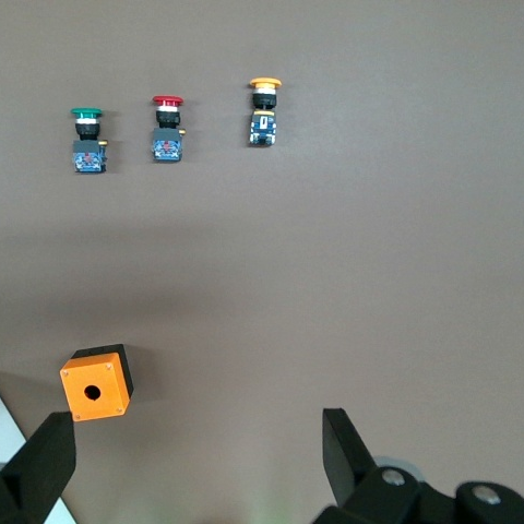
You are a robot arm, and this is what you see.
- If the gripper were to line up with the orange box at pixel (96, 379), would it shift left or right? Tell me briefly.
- Easy: left.
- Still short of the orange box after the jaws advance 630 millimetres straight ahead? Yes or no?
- No
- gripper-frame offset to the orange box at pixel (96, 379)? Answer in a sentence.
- Move the gripper 156 millimetres to the left, 137 millimetres down and 379 millimetres forward.
